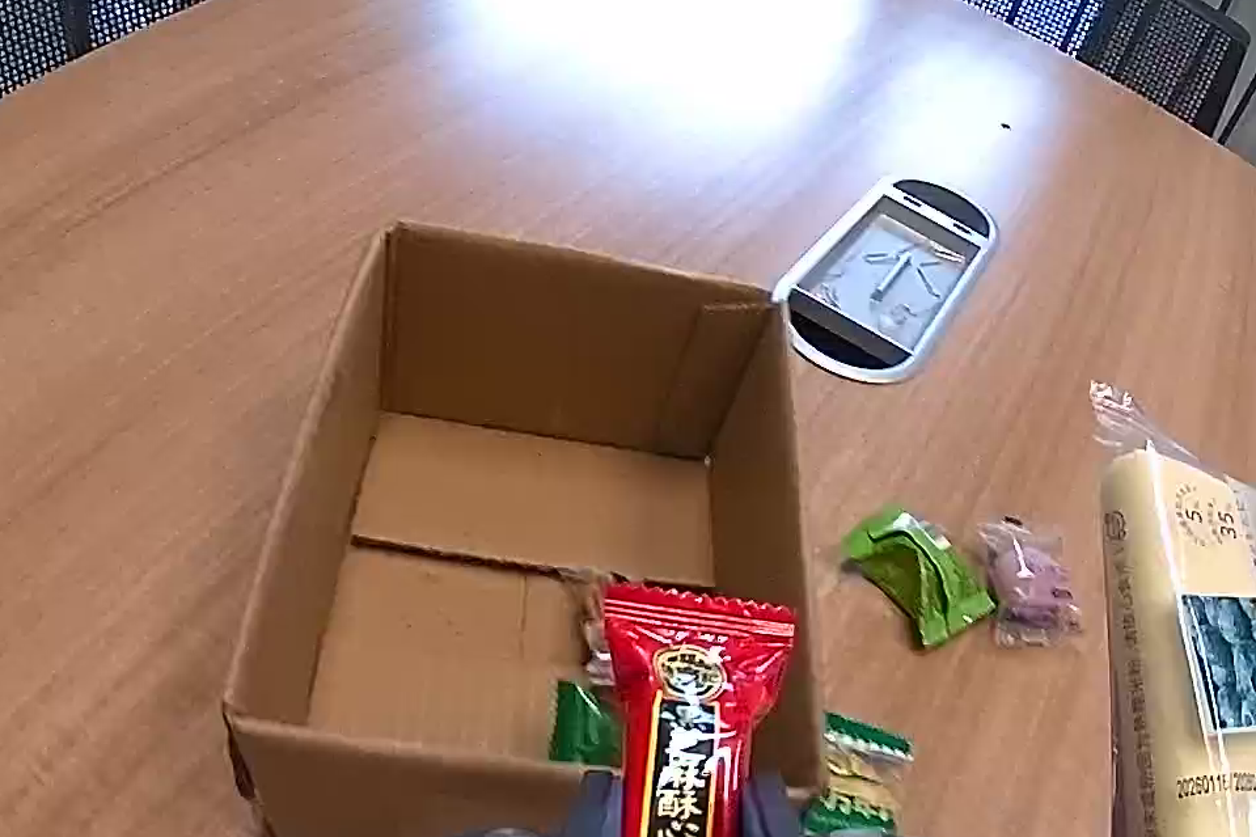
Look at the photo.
**When the green packet at <938, 587> is dragged toward the photo's centre, which side of it leads, right or left?**
left

**If this photo were rotated 180 degrees, would the green packet at <938, 587> end up right of centre?**
no

